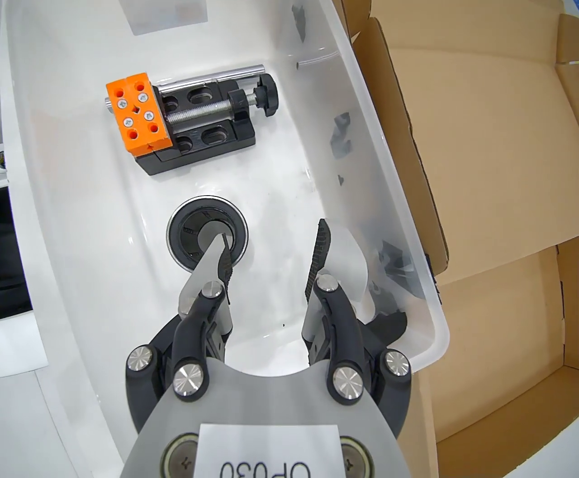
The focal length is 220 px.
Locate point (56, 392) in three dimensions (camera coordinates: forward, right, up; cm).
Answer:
(18.4, -20.1, -14.2)

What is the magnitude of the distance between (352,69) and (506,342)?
0.355 m

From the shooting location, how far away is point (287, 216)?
217 mm

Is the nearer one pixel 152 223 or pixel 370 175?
pixel 370 175

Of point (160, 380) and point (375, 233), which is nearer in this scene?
point (160, 380)

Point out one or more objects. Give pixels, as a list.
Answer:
- round bearing [185, 225]

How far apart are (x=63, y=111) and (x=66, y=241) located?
12.6 centimetres

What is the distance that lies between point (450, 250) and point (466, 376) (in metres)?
0.186

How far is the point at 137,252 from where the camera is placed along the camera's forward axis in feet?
0.653

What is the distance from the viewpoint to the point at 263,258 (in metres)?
0.212

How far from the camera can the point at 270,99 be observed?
0.193 m

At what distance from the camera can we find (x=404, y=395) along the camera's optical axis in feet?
0.205

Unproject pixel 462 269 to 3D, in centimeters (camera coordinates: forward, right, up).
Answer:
(16.8, 14.8, -2.6)

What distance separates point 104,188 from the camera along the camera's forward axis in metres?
0.198

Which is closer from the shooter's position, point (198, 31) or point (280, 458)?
point (280, 458)

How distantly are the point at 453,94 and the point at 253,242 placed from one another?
235mm

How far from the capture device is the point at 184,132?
0.189m

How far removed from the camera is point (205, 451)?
0.153 feet
